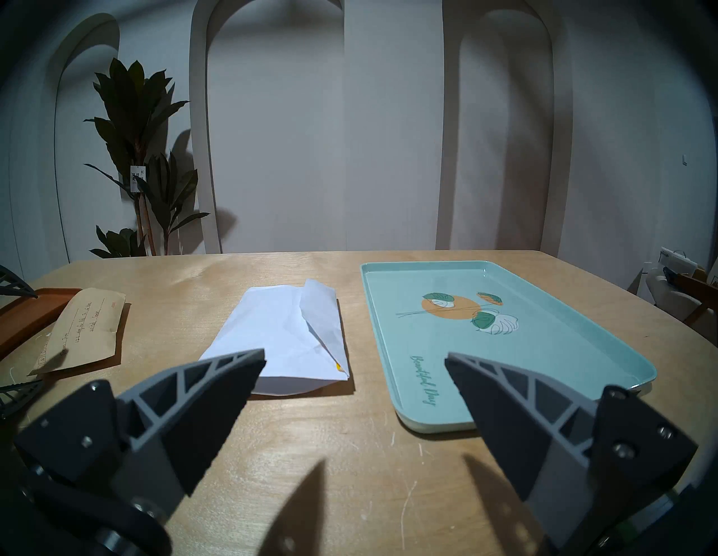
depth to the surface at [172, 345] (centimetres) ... 26.1
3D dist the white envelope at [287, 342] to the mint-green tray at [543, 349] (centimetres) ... 24.3
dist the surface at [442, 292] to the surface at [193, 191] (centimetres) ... 146.4
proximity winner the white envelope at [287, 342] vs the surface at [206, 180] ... white envelope at [287, 342]
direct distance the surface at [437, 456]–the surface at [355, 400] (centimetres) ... 7.0
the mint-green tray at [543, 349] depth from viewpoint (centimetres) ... 24.9
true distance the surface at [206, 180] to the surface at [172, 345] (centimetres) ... 149.6
